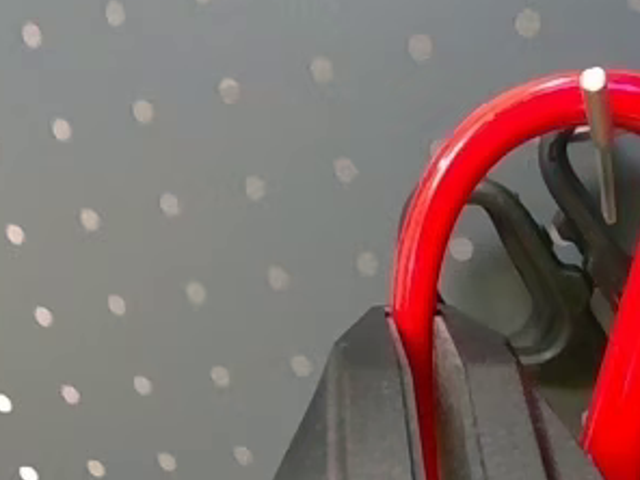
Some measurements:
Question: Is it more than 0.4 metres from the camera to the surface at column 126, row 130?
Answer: No.

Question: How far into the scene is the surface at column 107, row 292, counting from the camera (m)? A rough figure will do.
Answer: Approximately 0.27 metres.

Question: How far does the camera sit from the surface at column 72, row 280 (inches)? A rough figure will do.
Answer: Approximately 11 inches.

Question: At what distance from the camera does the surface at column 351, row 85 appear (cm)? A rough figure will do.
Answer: Approximately 23 centimetres.

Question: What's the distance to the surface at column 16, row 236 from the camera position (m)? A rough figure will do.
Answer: Approximately 0.28 metres.

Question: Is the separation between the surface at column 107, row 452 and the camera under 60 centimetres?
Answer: Yes.

